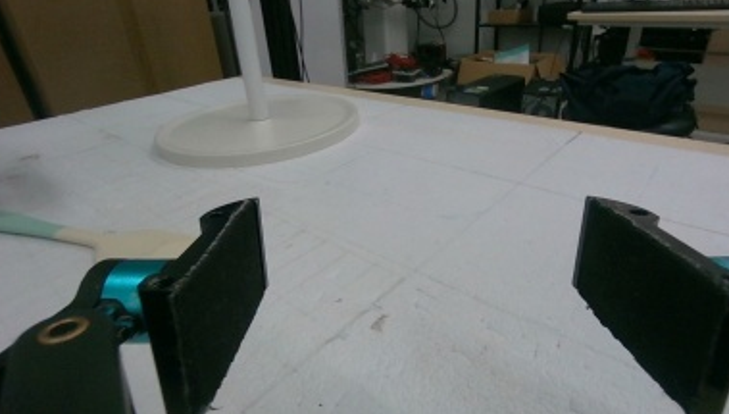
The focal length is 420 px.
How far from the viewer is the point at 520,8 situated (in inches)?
117.00

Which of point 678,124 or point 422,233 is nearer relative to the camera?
point 422,233

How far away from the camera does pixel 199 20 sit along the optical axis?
174.6cm

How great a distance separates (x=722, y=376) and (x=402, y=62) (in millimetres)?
3169

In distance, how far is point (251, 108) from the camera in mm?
440

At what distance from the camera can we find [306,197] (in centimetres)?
29.8

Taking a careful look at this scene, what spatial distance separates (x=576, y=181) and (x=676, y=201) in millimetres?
59

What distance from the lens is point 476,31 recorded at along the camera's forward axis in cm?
327.2

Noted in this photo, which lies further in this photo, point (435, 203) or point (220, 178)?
point (220, 178)

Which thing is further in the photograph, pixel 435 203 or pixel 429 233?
pixel 435 203

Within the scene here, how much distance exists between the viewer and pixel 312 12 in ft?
7.945

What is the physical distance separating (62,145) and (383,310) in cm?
45.2

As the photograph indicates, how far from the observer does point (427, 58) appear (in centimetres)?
336.5

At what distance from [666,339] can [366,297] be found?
0.135 metres

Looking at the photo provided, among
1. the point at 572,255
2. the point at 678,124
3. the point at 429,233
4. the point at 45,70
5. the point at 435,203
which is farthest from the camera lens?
the point at 45,70

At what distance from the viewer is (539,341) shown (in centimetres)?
16.3

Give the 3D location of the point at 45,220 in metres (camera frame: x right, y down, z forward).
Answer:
(-0.226, 0.010, 0.299)

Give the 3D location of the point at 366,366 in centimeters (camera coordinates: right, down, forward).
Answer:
(0.1, 6.2, 16.1)

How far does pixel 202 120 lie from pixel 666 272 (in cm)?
46.5

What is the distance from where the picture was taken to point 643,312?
0.081m

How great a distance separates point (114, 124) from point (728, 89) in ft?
7.433

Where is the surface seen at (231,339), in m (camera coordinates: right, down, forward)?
(-0.026, 0.026, 0.081)

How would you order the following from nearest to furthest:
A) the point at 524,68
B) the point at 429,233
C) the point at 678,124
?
the point at 429,233, the point at 678,124, the point at 524,68
